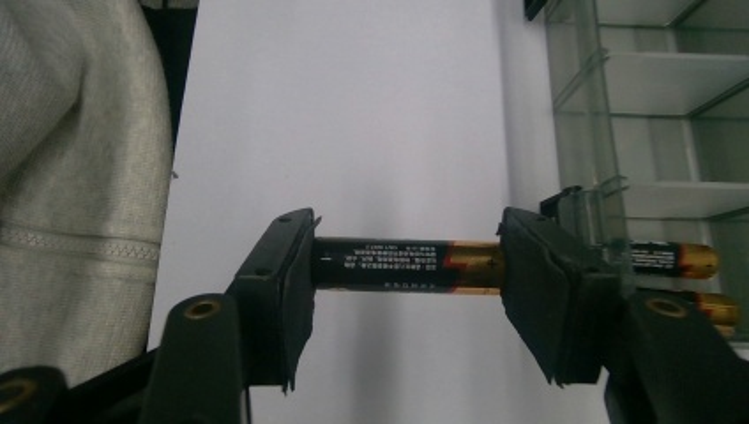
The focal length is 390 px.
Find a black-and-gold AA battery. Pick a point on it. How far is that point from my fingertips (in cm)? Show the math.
Where the fingertips would meet: at (404, 234), depth ≈ 11.2 cm
Black-and-gold AA battery: at (357, 264), depth ≈ 8.4 cm
Forward = object depth - fingertip depth = 8.4 - 11.2 = -2.8 cm
Right of the fingertips ≈ -1.2 cm
Down from the fingertips ≈ 0.5 cm
Distance = sqrt(forward^2 + right^2 + down^2) = sqrt((-2.8)^2 + (-1.2)^2 + 0.5^2) = 3.1 cm
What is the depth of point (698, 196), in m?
0.132
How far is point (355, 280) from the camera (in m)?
0.085
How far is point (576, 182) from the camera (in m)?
0.167
